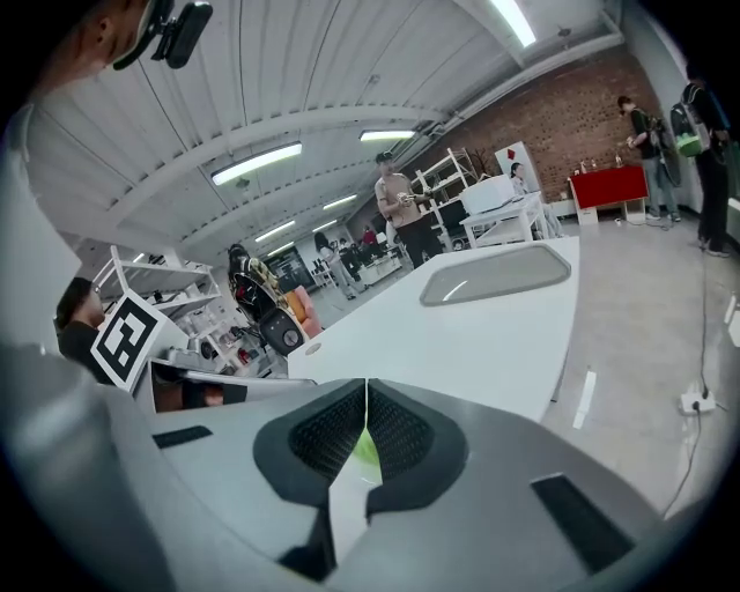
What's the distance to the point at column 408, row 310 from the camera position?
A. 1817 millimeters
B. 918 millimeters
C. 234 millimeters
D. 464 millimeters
D. 464 millimeters
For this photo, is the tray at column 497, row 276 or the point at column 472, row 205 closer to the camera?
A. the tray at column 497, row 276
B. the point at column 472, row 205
A. the tray at column 497, row 276
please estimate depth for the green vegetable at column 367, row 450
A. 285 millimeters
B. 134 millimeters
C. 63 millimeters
B. 134 millimeters
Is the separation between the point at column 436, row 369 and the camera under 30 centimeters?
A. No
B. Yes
B. Yes
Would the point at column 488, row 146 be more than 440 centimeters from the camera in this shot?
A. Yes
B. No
B. No
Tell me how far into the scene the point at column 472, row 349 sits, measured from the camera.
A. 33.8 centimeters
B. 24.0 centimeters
B. 24.0 centimeters
